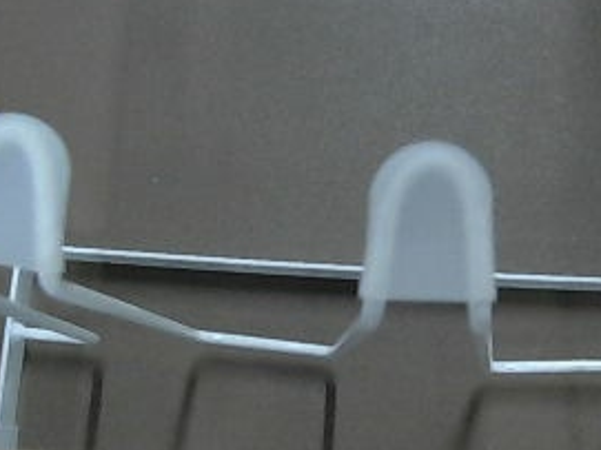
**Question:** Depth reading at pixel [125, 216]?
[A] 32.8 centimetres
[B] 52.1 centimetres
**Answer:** A

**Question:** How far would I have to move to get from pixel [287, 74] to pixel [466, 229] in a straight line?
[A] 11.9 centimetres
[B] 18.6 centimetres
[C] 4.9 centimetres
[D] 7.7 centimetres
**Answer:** B

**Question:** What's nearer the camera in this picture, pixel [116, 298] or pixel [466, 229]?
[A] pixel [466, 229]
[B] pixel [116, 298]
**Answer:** A

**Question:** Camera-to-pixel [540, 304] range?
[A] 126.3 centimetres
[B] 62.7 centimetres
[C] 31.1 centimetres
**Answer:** C

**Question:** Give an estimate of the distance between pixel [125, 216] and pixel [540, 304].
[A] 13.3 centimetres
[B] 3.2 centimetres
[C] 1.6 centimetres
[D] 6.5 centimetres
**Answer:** A

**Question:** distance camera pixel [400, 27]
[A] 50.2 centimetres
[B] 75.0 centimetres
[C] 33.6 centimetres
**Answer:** C

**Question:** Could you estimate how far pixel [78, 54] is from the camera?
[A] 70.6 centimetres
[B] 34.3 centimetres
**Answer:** B

